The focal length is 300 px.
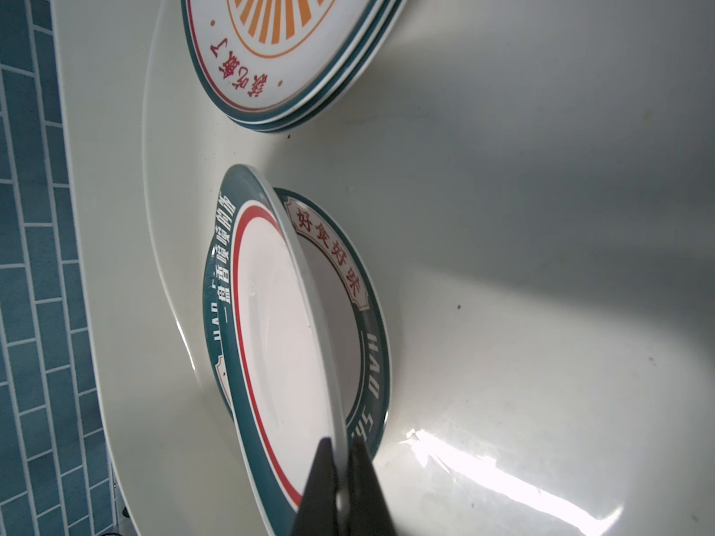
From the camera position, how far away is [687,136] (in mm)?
91

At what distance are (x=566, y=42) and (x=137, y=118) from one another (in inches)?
9.63

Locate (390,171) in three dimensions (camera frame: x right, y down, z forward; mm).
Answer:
(15, -42, 146)

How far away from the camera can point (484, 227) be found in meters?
0.124

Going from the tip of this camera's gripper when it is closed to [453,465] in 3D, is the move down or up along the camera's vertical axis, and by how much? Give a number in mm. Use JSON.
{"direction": "down", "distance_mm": 33}

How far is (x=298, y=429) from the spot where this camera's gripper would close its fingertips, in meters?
0.067

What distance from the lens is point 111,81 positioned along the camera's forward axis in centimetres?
19.2

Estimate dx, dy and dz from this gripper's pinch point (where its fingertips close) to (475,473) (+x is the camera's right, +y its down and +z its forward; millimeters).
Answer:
(60, 32, 44)

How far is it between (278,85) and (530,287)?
147 millimetres

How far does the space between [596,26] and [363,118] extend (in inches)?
3.42

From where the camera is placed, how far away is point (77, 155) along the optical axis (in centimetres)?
18.5

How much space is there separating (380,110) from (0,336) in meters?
0.706

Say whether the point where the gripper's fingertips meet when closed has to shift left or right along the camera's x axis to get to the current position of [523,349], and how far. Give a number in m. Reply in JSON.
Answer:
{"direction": "right", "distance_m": 0.071}

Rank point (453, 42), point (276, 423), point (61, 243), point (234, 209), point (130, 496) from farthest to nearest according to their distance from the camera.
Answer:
point (61, 243), point (130, 496), point (276, 423), point (234, 209), point (453, 42)

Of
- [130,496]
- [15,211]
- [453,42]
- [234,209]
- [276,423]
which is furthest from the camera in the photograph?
[15,211]

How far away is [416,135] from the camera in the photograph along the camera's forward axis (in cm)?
13.6

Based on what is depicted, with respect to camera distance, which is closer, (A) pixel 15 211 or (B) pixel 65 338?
(A) pixel 15 211

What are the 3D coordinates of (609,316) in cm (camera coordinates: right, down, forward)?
(8.2, 1.5, 10.4)

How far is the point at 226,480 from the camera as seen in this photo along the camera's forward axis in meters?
0.227

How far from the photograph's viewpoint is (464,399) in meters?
0.136

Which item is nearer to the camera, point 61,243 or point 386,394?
point 386,394

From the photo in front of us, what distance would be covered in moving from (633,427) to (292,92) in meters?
0.181

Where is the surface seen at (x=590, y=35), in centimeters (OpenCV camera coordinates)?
(7.1, -6.7, 10.0)

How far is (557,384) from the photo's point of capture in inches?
4.48

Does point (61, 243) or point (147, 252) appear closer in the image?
point (147, 252)

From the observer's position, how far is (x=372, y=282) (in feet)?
0.523

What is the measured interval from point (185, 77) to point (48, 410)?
0.675 m
